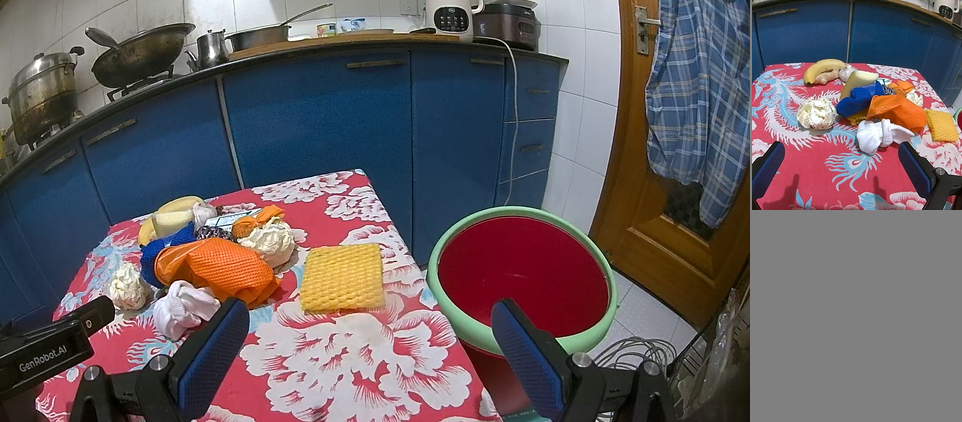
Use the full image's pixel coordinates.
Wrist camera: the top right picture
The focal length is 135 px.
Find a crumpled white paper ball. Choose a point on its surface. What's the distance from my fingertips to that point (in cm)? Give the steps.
Where the fingertips would meet: at (842, 138), depth ≈ 13.1 cm
Crumpled white paper ball: at (816, 114), depth ≈ 21.5 cm
Forward = object depth − fingertip depth = 21.5 − 13.1 = 8.4 cm
Right of the fingertips ≈ -4.2 cm
Down from the fingertips ≈ -1.7 cm
Straight-line distance = √(forward² + right² + down²) = √(8.4² + (-4.2)² + (-1.7)²) = 9.5 cm
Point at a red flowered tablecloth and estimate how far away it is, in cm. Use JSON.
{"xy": [824, 172], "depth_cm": 17.7}
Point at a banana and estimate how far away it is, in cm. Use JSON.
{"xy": [821, 67], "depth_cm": 37.0}
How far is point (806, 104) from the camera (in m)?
0.229
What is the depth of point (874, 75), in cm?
24.3
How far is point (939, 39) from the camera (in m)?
0.588
